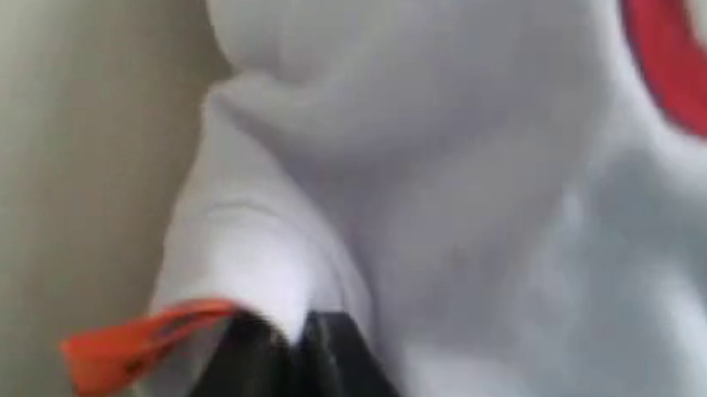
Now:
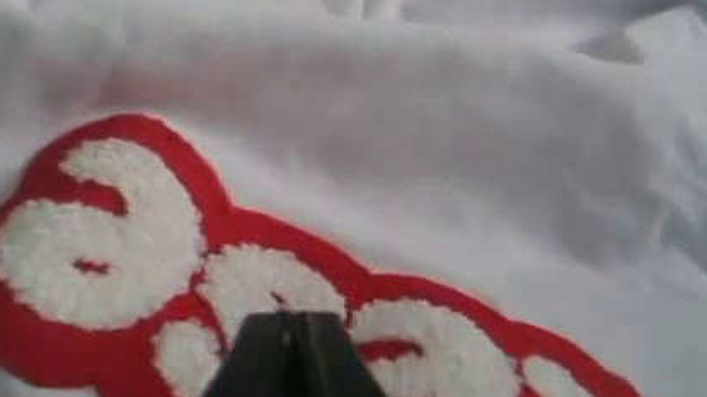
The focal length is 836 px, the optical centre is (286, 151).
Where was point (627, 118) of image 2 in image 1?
out of view
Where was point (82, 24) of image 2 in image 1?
out of view
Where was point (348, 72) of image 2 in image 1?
out of view
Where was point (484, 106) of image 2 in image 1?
out of view
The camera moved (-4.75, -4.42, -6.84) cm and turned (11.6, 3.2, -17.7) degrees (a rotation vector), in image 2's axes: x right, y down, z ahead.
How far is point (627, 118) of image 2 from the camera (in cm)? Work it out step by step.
In image 1: out of view, so can't triangulate
Depth: about 24.9 cm
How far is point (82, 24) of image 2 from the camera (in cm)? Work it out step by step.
In image 1: out of view, so can't triangulate
Depth: about 20.0 cm
